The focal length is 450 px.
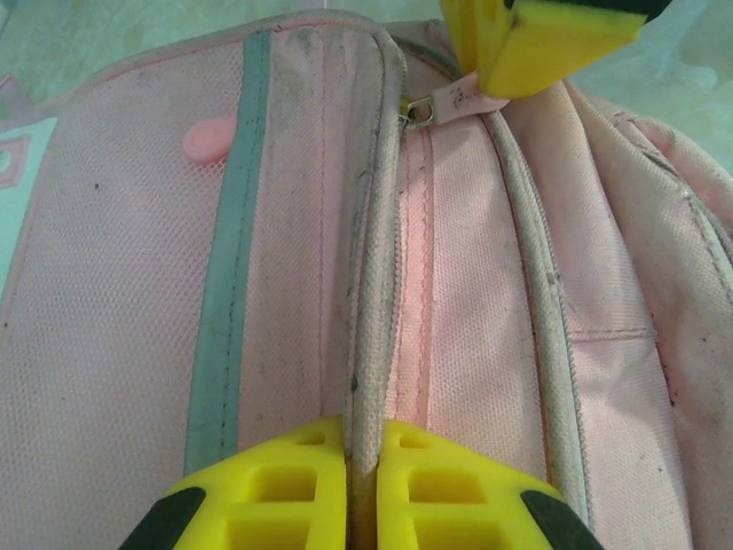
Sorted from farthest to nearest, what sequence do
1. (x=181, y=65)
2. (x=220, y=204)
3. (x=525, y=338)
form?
(x=181, y=65) > (x=220, y=204) > (x=525, y=338)

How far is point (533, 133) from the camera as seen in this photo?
0.455 feet

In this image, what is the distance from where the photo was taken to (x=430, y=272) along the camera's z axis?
115mm

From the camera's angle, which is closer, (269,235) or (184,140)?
(269,235)

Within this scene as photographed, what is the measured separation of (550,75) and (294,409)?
0.11 meters

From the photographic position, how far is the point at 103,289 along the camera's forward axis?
13.3 cm

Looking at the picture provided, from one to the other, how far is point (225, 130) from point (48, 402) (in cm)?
9.3

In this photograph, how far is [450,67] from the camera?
14.7 cm

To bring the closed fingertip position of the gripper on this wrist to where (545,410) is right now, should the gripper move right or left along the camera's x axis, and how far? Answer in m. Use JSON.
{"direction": "right", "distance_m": 0.040}

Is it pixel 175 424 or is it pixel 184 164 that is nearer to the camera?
pixel 175 424

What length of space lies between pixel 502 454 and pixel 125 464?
0.306 feet

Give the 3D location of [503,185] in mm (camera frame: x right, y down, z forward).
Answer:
(40, -26, 125)

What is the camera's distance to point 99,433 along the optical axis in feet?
0.39

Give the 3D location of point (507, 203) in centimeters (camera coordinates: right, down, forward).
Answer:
(4.1, -2.0, 12.2)

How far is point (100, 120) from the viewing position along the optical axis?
159mm

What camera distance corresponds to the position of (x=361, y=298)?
8.3cm

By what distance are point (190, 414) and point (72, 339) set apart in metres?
0.05

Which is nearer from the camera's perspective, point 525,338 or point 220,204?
point 525,338

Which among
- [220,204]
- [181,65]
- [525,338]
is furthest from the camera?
[181,65]

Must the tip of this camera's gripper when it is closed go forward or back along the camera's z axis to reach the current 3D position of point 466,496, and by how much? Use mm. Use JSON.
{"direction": "back", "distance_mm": 24}

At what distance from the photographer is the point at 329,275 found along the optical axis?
11.3cm

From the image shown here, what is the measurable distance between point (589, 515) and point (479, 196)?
0.08 meters

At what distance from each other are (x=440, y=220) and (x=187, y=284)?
0.07 metres

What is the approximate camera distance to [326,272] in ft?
0.37

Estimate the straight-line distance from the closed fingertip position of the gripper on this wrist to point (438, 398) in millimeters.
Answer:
20

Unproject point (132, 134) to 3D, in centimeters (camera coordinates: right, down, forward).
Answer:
(-7.6, -4.9, 15.1)

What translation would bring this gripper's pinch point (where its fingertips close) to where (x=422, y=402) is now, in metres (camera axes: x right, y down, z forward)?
(0.014, -0.006, 0.009)
